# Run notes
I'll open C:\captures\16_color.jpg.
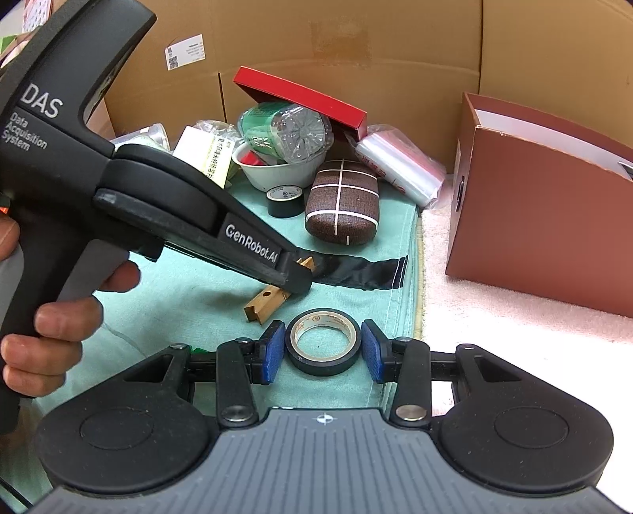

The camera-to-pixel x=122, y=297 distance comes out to 19.9 cm.
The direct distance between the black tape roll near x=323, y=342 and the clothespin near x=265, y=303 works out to 4.6 cm.
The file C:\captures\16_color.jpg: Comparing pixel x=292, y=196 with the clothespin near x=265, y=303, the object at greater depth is pixel x=292, y=196.
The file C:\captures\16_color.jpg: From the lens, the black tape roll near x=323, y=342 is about 15.3 cm away.
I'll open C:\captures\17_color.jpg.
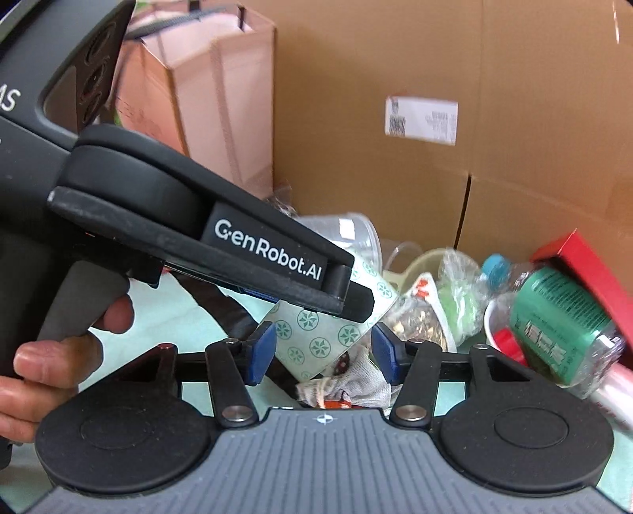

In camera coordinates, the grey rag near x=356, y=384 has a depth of 17.7 cm.
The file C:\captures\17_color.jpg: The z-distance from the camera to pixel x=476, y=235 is 27.0 cm.
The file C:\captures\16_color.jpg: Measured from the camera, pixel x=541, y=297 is 17.7 cm away.
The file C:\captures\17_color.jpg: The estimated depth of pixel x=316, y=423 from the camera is 5.6 cm.
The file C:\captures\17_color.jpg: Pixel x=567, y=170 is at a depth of 18.5 cm.
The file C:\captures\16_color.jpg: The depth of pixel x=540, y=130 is 24.0 cm.
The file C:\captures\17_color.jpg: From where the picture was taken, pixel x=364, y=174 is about 33.3 cm away.
